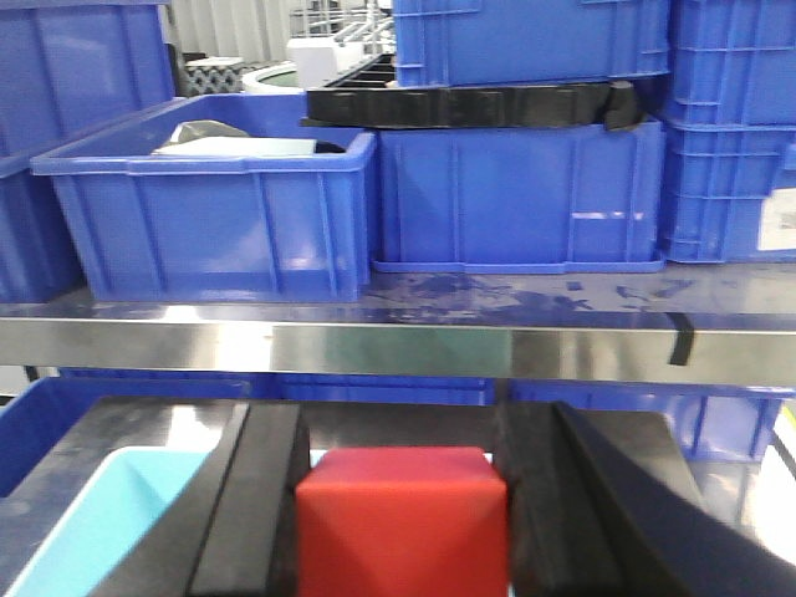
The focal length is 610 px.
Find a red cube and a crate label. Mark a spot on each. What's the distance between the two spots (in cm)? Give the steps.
Red cube: at (399, 521), depth: about 9.9 cm
Crate label: at (777, 218), depth: about 69.7 cm
Difference in the image plane: about 44.0 cm
Depth difference = 69.7 - 9.9 = 59.8 cm
Total distance = sqrt(difference in the image plane^2 + depth difference^2) = sqrt(44.0^2 + 59.8^2) = 74.2 cm
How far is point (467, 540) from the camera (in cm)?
9.9
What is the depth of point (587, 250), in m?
0.725
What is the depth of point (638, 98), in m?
0.675
